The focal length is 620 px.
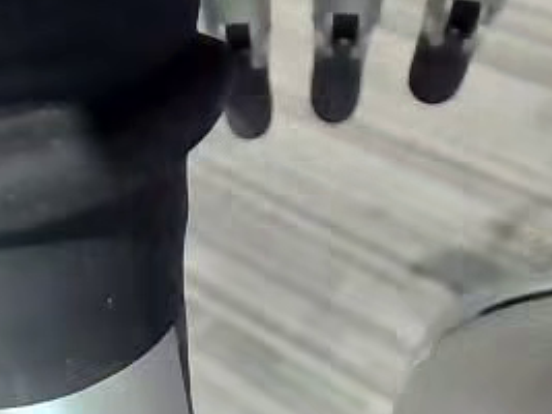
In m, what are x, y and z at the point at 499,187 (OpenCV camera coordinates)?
(0.228, -0.020, 0.618)

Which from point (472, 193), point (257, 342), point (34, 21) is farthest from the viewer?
point (257, 342)

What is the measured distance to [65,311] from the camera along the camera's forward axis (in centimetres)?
6.8

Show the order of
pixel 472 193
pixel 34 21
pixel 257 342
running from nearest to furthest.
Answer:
pixel 34 21 < pixel 472 193 < pixel 257 342

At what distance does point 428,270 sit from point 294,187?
18.7 centimetres

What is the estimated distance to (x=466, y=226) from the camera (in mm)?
633

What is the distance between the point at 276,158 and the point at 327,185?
0.08 metres

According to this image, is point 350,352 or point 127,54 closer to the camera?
point 127,54

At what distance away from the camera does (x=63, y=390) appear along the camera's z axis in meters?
0.07

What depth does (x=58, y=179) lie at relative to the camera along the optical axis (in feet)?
0.19

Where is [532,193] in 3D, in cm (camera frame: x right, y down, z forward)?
(25.6, -1.3, 60.2)

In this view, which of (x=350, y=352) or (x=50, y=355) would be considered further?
(x=350, y=352)

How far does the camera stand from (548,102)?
1.964ft

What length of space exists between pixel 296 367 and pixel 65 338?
26.57 inches

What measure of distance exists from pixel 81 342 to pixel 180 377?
0.02 metres

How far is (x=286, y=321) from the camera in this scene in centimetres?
73.1

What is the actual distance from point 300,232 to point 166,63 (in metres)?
0.67

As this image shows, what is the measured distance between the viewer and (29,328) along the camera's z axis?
68mm

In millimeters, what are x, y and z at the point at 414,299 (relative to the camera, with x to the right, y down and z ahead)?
(150, 99, 655)

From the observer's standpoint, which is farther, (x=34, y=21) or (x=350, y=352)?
(x=350, y=352)

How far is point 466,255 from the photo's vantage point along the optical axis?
2.070 feet

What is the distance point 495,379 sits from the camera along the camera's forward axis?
0.15 meters
